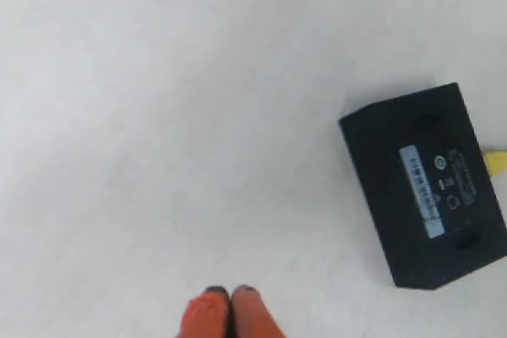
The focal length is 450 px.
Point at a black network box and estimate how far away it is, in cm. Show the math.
Pixel: (417, 155)
Edges: (396, 97), (458, 277)
Size in the image = √((458 - 396)² + (277 - 97)²) = 190 px
True size ≈ 8.0 cm
Depth = focal length · true size / size in the image = 450 · 8.0 / 190 = 18.9 cm
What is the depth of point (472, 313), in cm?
21.8
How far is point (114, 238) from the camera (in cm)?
16.2
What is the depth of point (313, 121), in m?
0.195
